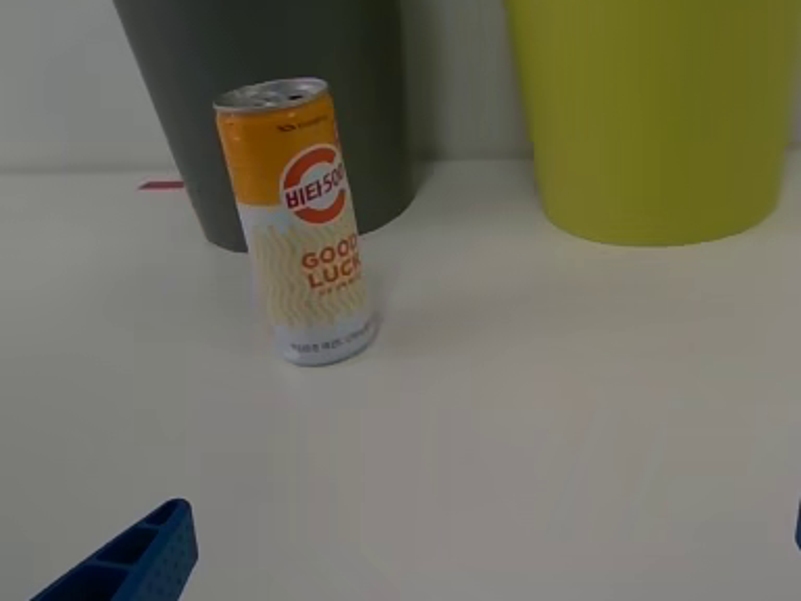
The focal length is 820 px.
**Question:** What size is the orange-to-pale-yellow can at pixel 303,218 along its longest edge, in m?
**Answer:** Estimated 0.140 m.

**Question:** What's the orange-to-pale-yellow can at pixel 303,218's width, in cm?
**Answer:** Something like 5.1 cm.

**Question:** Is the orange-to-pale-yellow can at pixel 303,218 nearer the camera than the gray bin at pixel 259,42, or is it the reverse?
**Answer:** That's the orange-to-pale-yellow can.

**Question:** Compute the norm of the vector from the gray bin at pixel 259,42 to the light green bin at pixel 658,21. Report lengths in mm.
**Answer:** It's about 232 mm.

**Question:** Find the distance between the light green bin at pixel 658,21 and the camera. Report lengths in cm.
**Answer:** The depth is 43.3 cm.

